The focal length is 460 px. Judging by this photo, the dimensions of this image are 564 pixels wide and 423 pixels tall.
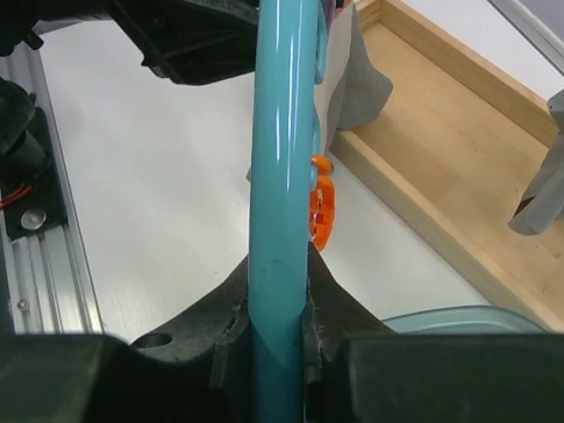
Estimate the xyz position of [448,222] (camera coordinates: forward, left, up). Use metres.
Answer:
(0.490, -0.180, -0.012)

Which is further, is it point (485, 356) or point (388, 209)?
point (388, 209)

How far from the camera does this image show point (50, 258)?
0.56 meters

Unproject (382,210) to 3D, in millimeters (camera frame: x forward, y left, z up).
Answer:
(558, -122, 1)

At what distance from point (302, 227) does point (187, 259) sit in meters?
0.47

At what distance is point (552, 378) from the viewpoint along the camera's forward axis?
0.106 feet

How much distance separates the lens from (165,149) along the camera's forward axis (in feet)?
2.03

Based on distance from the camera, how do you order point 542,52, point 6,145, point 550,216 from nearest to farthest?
point 550,216 → point 6,145 → point 542,52

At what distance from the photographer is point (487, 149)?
23.05 inches

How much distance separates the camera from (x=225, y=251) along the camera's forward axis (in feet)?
1.79

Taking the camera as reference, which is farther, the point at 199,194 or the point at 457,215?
the point at 199,194

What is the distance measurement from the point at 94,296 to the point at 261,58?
0.50 meters

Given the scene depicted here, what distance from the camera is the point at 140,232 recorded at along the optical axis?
1.850 ft

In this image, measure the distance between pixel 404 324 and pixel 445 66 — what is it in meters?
0.41

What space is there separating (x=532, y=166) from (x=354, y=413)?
627 mm

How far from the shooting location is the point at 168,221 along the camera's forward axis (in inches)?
22.37

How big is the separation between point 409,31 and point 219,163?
343 millimetres

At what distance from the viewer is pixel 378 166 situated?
527 millimetres

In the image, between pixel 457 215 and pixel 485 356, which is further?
pixel 457 215

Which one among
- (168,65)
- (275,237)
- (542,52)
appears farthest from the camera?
(542,52)

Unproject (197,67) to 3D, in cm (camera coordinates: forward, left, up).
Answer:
(25.3, 4.7, 7.9)

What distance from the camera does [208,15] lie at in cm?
21.2

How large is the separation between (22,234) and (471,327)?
51.4cm
